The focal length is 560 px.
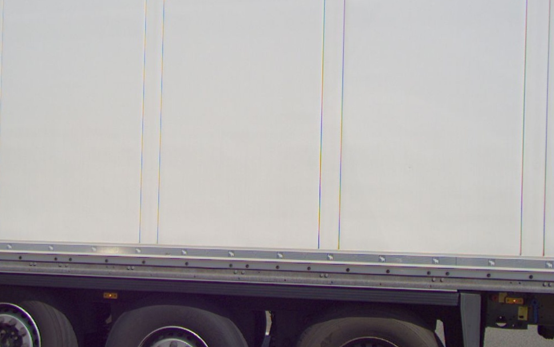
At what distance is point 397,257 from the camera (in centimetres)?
367

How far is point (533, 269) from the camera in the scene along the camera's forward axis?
13.0ft

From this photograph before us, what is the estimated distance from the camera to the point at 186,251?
147 inches

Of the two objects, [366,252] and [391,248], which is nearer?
[366,252]

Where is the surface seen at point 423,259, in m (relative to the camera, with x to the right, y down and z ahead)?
(0.90, 0.52, 3.65)

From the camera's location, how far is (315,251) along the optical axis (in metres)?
4.01

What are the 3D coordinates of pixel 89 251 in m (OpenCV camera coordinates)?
(-1.37, 0.54, 3.94)

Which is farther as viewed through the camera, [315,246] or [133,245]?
[315,246]

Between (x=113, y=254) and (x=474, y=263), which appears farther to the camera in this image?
(x=113, y=254)

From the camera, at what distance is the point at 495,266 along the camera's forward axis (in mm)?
3891

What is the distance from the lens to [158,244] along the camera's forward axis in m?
3.75

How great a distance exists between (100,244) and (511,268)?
2.75 metres

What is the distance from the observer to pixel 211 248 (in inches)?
146

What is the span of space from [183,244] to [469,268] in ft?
6.32

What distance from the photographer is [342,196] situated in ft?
13.3

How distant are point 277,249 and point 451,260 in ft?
3.46

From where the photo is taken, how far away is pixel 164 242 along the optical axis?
4.11 metres

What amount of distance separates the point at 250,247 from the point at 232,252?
0.13m

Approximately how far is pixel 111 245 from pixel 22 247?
2.28 feet

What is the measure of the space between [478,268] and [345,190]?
99cm

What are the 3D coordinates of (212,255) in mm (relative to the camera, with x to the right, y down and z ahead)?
(-447, 548, 3879)
